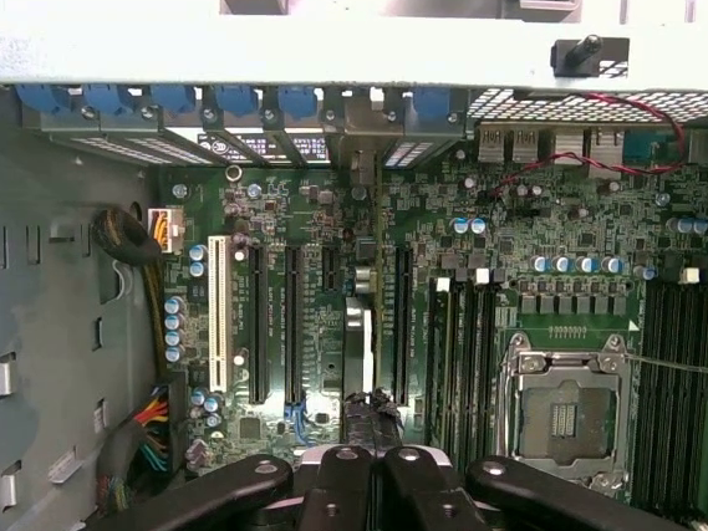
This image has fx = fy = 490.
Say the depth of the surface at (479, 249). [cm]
27.7 cm
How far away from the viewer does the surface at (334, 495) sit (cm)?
8.9 cm
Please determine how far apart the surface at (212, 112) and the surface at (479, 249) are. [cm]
17.0 cm
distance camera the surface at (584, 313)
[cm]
28.1 cm
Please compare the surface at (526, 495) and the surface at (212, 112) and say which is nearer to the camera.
The surface at (526, 495)
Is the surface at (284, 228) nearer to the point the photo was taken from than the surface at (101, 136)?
No
